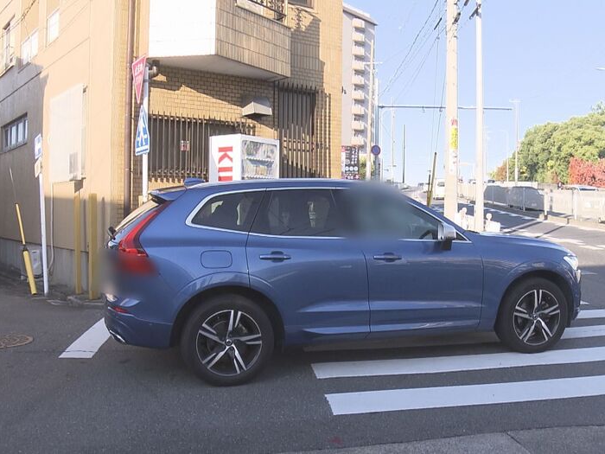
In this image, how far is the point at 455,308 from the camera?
5535 millimetres

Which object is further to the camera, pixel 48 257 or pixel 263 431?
pixel 48 257

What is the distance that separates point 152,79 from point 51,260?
19.4 feet

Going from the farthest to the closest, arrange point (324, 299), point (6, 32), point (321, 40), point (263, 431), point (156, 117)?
point (6, 32)
point (321, 40)
point (156, 117)
point (324, 299)
point (263, 431)

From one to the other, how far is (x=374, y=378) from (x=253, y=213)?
1799 mm

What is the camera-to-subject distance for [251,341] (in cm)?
513

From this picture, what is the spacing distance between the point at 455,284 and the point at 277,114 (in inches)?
328

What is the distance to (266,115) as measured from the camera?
1272 centimetres

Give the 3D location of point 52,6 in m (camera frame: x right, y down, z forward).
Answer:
(-6.33, -5.59, 15.58)

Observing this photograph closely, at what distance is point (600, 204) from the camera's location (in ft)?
93.4

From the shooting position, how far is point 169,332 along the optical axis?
5076 millimetres

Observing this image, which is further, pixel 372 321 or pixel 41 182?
pixel 41 182

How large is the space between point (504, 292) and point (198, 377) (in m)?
2.95

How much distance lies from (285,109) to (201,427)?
9849mm

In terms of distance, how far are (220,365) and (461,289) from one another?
2.29 m

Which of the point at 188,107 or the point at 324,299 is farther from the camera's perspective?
the point at 188,107

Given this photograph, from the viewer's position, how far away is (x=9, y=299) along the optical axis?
11.3 meters

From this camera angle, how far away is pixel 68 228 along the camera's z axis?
45.2 feet

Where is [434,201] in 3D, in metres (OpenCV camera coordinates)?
(10.35, -1.97, 46.80)

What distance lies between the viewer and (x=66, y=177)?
1395cm

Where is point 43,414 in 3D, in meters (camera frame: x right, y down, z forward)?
(-1.94, 1.41, 4.61)

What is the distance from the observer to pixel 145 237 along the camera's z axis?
200 inches

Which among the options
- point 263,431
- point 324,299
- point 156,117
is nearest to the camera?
point 263,431
